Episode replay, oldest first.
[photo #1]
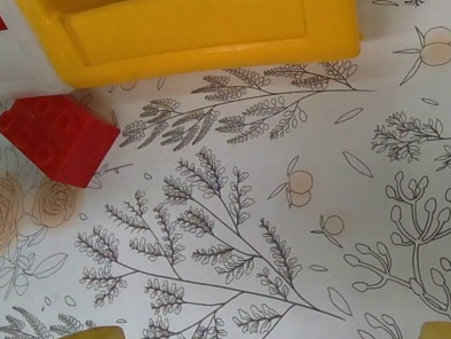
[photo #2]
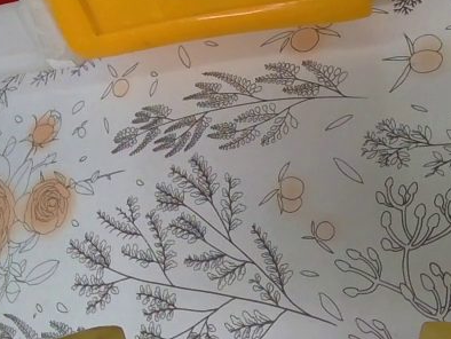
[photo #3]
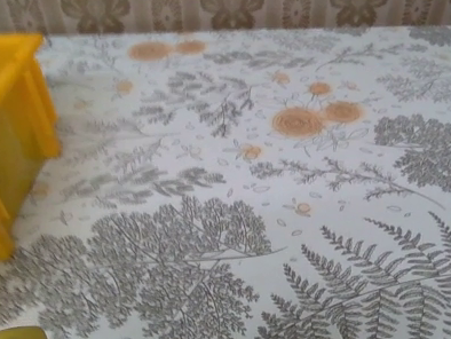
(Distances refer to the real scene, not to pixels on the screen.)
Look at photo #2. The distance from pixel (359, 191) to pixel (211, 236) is 6.0 cm.
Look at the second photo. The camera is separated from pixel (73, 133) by 22.2 cm.
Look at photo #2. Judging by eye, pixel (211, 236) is 17.6 cm from the camera.
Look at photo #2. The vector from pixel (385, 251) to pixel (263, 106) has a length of 7.3 cm.
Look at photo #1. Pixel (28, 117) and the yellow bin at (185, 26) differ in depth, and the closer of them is the yellow bin at (185, 26).
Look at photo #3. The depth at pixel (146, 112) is 37.1 cm.
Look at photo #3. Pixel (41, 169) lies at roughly 32.4 cm from the camera.
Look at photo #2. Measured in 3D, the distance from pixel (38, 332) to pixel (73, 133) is 9.2 cm.
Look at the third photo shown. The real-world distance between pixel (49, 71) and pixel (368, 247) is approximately 32.5 cm.
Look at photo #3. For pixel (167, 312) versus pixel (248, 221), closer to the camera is pixel (167, 312).
